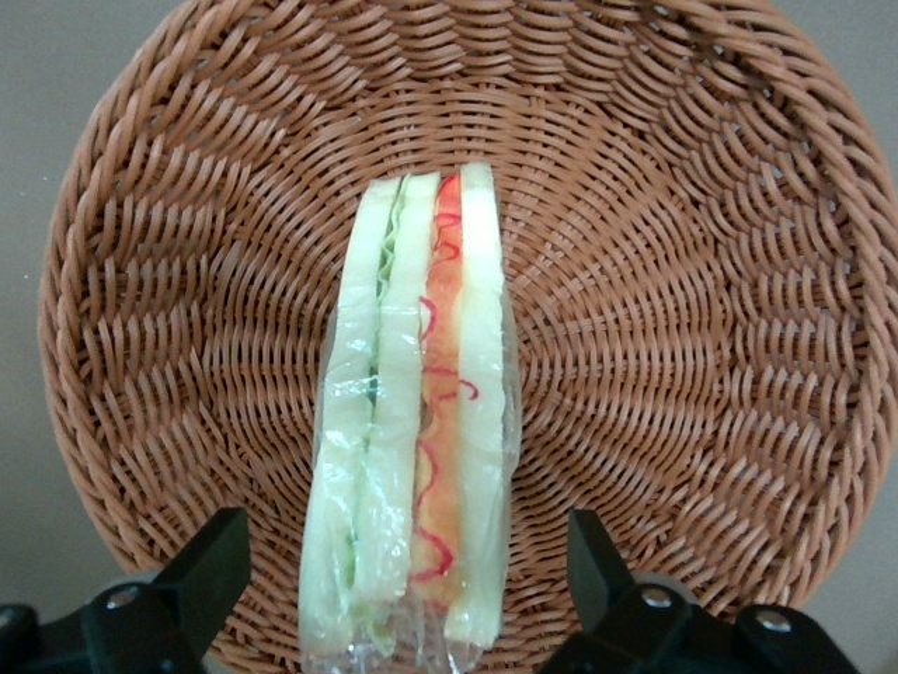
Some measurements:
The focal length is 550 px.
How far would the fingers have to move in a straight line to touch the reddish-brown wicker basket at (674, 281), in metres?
0.14 metres
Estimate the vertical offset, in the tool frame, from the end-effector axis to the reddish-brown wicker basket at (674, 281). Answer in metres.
0.07 metres up
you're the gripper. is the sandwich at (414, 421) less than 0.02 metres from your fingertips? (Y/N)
N
